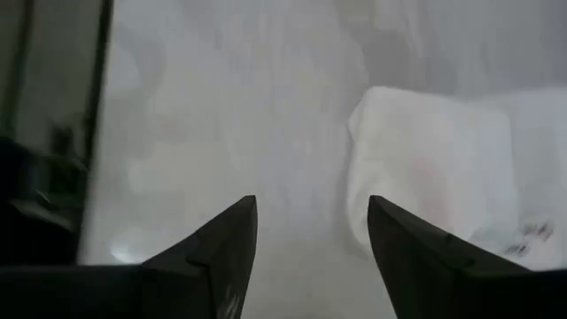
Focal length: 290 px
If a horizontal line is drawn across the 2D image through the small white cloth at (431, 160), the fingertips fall below it.
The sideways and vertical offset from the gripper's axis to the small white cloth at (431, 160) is 0.113 m right and 0.029 m down.
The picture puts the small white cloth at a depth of 0.240 m.
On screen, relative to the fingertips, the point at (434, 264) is lower.
